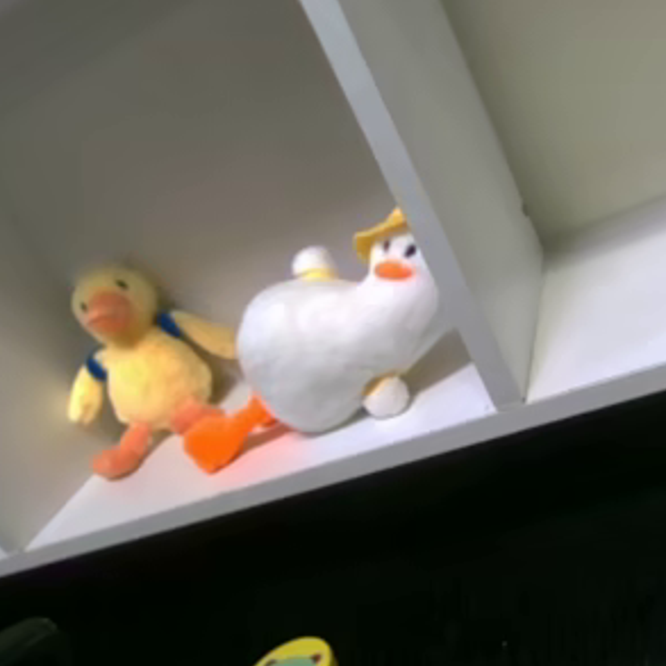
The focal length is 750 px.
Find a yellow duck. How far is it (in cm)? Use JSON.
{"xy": [144, 369], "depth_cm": 46.7}
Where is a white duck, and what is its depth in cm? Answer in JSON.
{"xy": [335, 335], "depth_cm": 34.7}
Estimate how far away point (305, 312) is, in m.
0.352
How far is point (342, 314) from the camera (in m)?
0.346
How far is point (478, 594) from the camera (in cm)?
36.2
